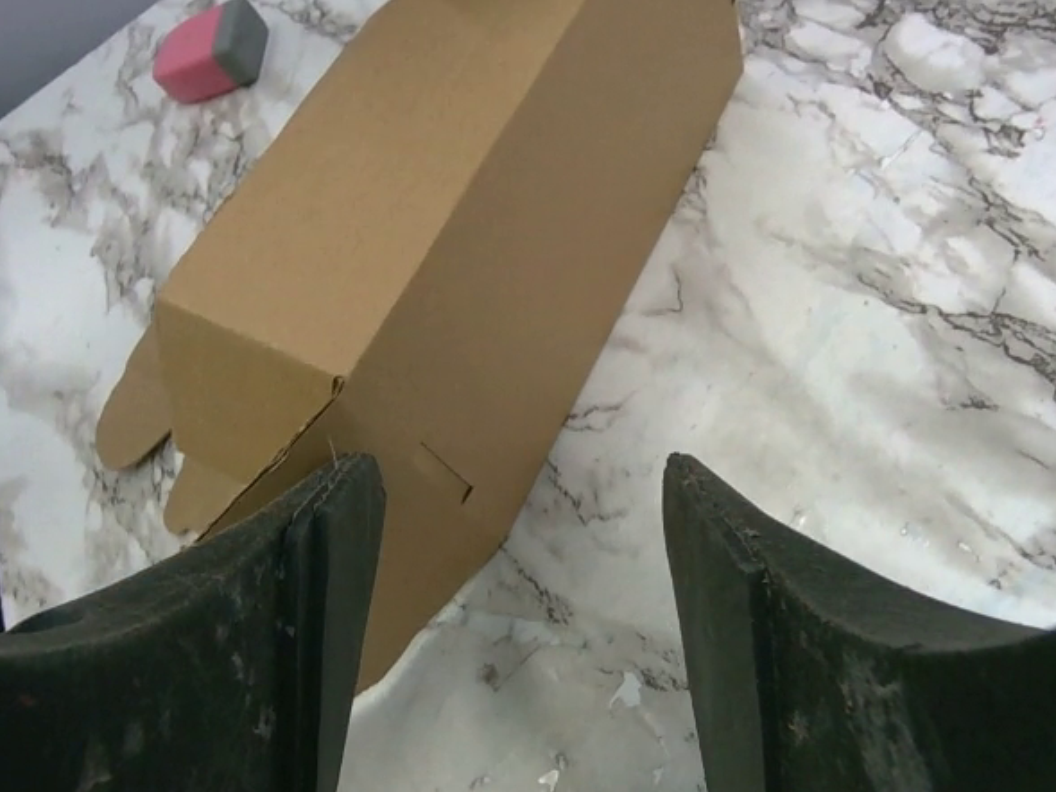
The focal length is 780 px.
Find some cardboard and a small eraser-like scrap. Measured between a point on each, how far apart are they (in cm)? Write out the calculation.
Cardboard: pixel (391, 298), depth ≈ 14.5 cm
Small eraser-like scrap: pixel (210, 51), depth ≈ 36.9 cm
Offset in the image plane ≈ 19.2 cm
Depth offset = 36.9 - 14.5 = 22.4 cm
Distance = √(offset in the image plane² + depth offset²) = √(19.2² + 22.4²) = 29.5 cm
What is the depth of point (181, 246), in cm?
33.8
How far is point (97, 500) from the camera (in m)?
0.28
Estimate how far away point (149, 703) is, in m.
0.06
